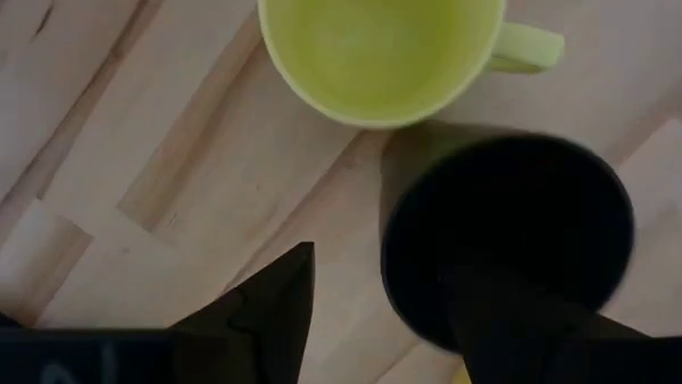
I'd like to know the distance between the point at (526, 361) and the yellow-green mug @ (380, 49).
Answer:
Roughly 18.4 centimetres in a straight line.
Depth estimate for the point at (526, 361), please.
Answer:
The depth is 6.3 centimetres.
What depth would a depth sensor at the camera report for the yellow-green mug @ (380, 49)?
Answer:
Its depth is about 21.0 centimetres.
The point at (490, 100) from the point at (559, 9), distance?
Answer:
About 5.9 centimetres.
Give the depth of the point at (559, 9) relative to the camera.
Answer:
It's about 20.3 centimetres away.
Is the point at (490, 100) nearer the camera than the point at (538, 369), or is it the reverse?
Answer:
The point at (538, 369) is closer.
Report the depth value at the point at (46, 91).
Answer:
22.7 centimetres, roughly.
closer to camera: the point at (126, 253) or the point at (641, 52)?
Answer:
The point at (641, 52) is nearer the lens.
